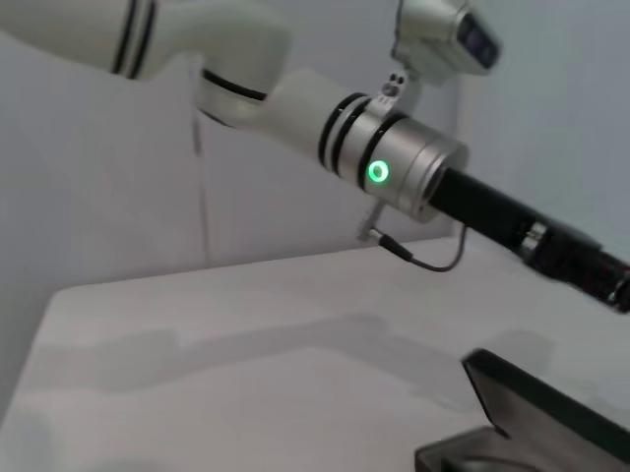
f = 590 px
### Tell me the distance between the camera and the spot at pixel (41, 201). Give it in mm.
737 mm

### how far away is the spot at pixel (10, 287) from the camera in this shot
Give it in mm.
758 mm

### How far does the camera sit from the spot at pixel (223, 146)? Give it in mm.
789 mm

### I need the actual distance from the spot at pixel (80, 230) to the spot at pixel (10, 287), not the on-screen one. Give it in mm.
111 mm

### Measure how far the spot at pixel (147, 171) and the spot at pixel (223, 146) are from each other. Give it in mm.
104 mm

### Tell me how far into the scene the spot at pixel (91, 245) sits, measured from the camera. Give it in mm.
775 mm

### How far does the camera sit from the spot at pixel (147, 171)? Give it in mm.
770 mm

